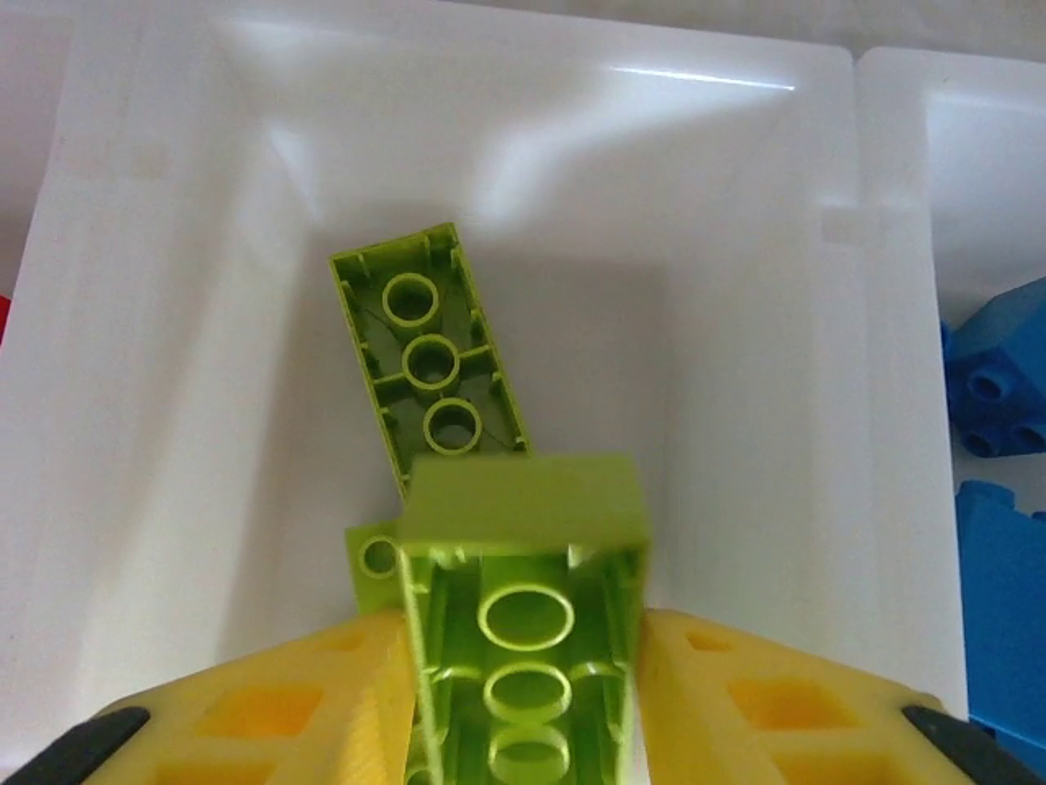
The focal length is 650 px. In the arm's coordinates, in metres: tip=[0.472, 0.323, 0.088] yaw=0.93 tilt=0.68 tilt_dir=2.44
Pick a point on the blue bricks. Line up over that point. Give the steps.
Blue bricks: pixel (1001, 393)
Where the gripper would land: (527, 642)
Gap right in the picture ≈ 0.121 m
Gap up in the picture ≈ 0.050 m
Picture right, in the arm's axes = (cos(yaw), sin(yaw)) = (cos(0.93), sin(0.93)) = (0.598, 0.802)
Picture up, in the arm's axes = (-sin(yaw), cos(yaw)) = (-0.802, 0.598)
Move = gap right × picture right + gap up × picture up = 0.121 × (0.598, 0.802) + 0.050 × (-0.802, 0.598) = (0.032, 0.127) m
Goal = tip + move = (0.472, 0.323) + (0.032, 0.127) = (0.504, 0.450) m
Distance to move = √(0.032² + 0.127²) = 0.131 m
Lined up to begin with (within 0.02 m)? 0.131 ≥ 0.02, so no
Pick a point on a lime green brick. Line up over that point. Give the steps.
Lime green brick: pixel (523, 532)
Where the gripper would land: (527, 642)
Gap right in the picture ≈ -0.001 m
Gap up in the picture ≈ 0.015 m
Picture right, in the arm's axes = (cos(yaw), sin(yaw)) = (cos(0.93), sin(0.93)) = (0.598, 0.802)
Picture up, in the arm's axes = (-sin(yaw), cos(yaw)) = (-0.802, 0.598)
Move = gap right × picture right + gap up × picture up = -0.001 × (0.598, 0.802) + 0.015 × (-0.802, 0.598) = (-0.013, 0.008) m
Goal = tip + move = (0.472, 0.323) + (-0.013, 0.008) = (0.459, 0.331) m
Distance to move = √((-0.013)² + 0.008²) = 0.015 m
Lined up to begin with (within 0.02 m)? 0.015 < 0.02, so yes
